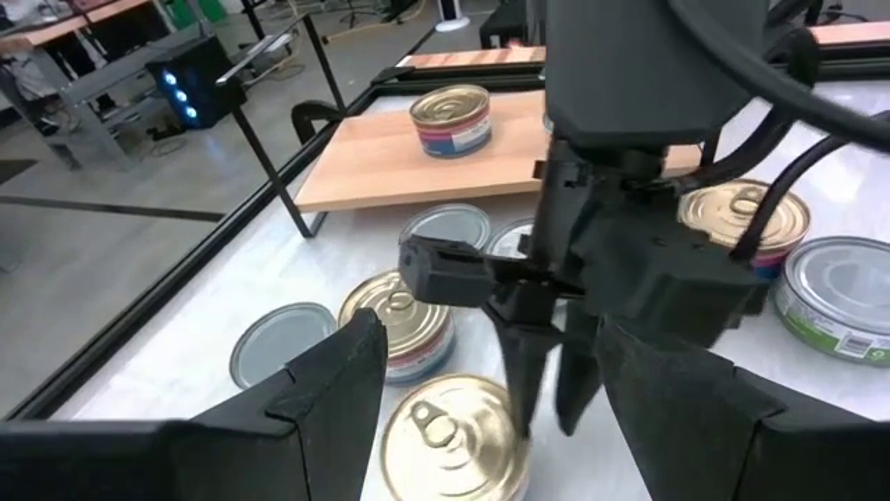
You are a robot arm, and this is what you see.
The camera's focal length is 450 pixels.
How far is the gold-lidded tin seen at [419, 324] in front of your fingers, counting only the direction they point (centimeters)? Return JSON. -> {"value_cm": 19.9}
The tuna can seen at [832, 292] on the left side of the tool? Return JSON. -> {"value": false}
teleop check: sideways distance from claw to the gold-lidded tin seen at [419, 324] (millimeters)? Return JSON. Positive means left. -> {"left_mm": 33}
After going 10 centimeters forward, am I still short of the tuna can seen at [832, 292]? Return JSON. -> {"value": true}
